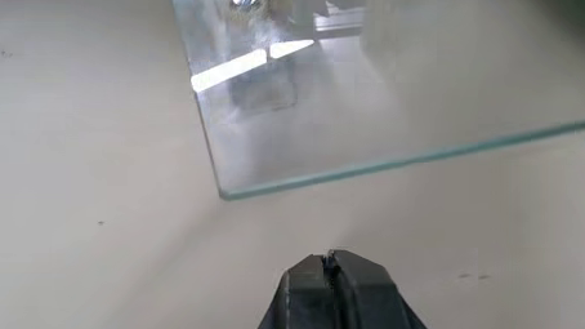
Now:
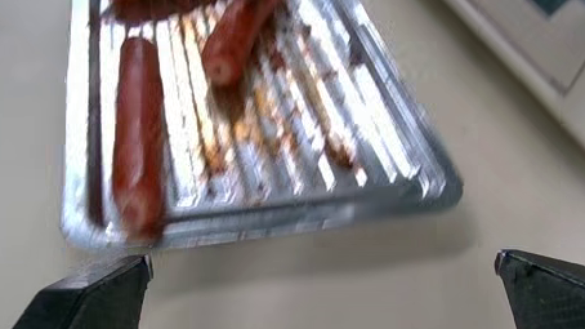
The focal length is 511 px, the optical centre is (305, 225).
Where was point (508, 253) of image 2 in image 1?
on the gripper
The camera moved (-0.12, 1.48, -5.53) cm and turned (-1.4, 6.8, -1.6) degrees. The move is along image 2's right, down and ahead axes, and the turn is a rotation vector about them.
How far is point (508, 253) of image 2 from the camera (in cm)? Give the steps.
Match in image 1: it moves with the camera, so can't triangulate
Depth: about 10.0 cm
